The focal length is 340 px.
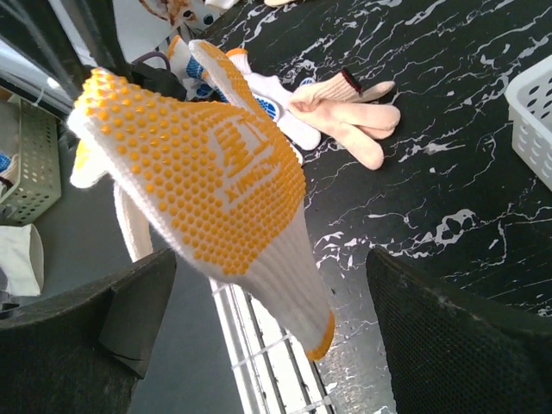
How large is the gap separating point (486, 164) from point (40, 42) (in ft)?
1.146

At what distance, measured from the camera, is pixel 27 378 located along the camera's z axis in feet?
0.197

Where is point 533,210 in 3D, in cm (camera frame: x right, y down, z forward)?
(22.3, 0.0, 29.0)

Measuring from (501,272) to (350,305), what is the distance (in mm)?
137

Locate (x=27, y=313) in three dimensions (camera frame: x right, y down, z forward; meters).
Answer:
(-0.055, 0.023, 0.074)

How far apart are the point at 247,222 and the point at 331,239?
254 mm

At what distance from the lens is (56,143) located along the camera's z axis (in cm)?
74.2

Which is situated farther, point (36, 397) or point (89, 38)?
point (89, 38)

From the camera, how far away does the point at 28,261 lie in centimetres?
59.5

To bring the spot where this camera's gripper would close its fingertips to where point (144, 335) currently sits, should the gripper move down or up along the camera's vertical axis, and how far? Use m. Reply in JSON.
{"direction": "down", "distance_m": 0.022}

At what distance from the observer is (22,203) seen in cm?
63.9

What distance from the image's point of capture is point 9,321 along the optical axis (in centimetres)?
6.6

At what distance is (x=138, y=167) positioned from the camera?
4.09 inches

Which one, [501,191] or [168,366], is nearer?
[501,191]

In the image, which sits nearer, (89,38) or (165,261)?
(89,38)

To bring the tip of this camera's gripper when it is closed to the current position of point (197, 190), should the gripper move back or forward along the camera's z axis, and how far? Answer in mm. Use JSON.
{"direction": "back", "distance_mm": 33}

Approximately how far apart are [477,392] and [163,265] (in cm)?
10.6

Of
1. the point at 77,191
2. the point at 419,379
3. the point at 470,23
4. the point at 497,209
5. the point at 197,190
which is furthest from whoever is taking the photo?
the point at 77,191

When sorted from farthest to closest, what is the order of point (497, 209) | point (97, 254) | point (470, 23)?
point (97, 254)
point (470, 23)
point (497, 209)

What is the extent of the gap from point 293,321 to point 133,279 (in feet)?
0.221

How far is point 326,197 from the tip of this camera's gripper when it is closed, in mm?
253

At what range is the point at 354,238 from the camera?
36.1 centimetres

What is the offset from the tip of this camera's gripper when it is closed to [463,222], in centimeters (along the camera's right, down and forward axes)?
(17.7, -0.8, 16.5)

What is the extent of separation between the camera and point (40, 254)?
61.5cm

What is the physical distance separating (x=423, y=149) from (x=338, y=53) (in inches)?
7.50

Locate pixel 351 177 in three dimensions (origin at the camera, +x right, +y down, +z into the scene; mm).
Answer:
(85, -38, 385)

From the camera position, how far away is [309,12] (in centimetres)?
50.6
